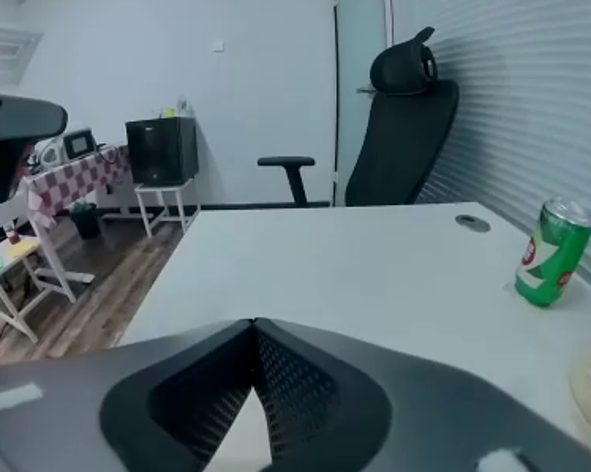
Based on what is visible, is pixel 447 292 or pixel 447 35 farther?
pixel 447 35

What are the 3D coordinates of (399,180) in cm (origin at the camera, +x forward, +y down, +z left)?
(61.3, -14.2, -27.9)

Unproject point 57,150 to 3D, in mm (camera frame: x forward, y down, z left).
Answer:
(886, -446, 1321)

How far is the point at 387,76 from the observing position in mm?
645

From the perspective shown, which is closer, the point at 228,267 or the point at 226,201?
the point at 228,267

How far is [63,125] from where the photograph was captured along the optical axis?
0.389 feet

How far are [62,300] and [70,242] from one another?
0.864m

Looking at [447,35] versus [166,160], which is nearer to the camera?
[447,35]

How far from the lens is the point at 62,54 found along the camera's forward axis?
1143 mm

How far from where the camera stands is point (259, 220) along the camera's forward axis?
41.4 centimetres

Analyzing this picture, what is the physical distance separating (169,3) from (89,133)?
47.04 inches

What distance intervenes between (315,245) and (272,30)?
1820mm

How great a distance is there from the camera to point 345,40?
126.6 centimetres

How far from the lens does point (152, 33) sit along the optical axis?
4.077 ft

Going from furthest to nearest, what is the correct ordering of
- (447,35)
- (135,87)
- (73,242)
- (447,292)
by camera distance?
(73,242) > (135,87) > (447,35) > (447,292)

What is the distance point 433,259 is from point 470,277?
0.054 m

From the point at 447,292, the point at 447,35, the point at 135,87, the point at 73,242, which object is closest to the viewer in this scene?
the point at 447,292

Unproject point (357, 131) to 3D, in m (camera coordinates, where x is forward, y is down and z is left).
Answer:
(1.344, -0.614, -0.388)

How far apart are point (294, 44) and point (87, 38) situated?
5.927 feet

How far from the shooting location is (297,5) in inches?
50.21

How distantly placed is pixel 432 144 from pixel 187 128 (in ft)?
5.267

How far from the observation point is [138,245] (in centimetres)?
162.8

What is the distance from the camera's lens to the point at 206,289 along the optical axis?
26.6 cm
